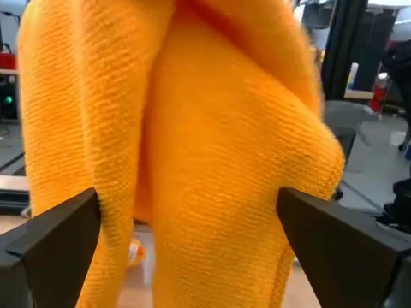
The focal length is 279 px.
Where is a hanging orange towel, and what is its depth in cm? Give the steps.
Pixel: (180, 128)
Endpoints: (25, 153), (342, 153)
Span in pixels = 342 - 25 = 317 px
Actual span ≈ 12.3 cm
Distance = focal length × actual span / span in pixels = 279 × 12.3 / 317 = 10.8 cm
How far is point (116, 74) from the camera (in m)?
0.094
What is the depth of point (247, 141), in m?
0.103
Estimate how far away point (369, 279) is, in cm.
6.5
